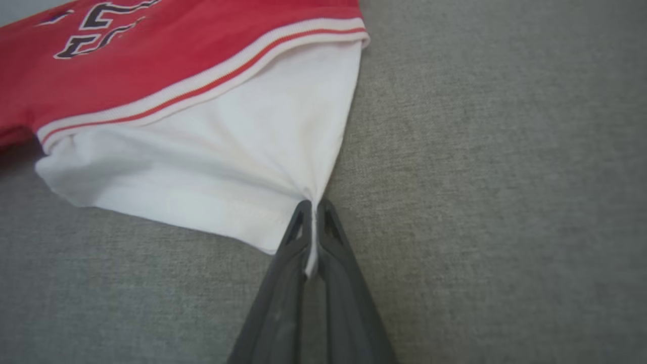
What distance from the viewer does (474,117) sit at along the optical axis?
101 millimetres

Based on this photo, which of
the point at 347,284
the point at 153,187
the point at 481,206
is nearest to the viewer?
the point at 347,284

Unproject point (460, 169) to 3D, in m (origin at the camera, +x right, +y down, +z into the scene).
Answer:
(0.052, -0.004, 0.092)

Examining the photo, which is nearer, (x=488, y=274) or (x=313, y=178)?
(x=488, y=274)

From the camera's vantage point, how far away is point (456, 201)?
0.088m

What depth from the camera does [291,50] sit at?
0.418 ft

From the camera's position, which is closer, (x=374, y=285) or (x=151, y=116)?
(x=374, y=285)

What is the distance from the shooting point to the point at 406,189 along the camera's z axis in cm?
9.2

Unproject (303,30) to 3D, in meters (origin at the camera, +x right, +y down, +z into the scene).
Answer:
(-0.010, -0.076, 0.124)

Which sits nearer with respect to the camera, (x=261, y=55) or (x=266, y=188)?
(x=266, y=188)

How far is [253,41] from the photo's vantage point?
0.416 feet

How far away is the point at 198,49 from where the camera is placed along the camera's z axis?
0.435 ft

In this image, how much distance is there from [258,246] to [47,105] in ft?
0.502

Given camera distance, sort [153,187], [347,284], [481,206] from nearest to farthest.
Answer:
[347,284]
[481,206]
[153,187]

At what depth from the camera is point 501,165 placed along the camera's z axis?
0.297ft

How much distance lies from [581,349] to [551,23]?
0.491 ft

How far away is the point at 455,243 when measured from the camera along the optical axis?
0.082 metres

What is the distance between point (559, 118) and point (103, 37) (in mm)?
255

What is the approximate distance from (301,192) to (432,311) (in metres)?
0.059

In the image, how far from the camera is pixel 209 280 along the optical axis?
8.8cm

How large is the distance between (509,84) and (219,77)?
0.444 ft

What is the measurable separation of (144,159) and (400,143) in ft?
0.368

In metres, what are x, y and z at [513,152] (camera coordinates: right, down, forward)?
(0.072, -0.011, 0.092)
